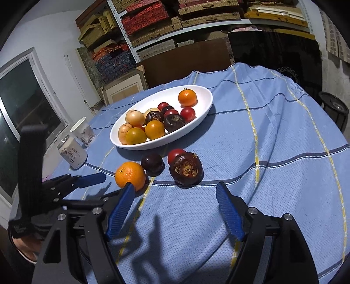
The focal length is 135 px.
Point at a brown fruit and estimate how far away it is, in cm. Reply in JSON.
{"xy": [185, 169], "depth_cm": 16.3}
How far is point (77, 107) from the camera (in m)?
1.165
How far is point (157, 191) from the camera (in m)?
0.185
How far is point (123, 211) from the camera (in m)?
0.086
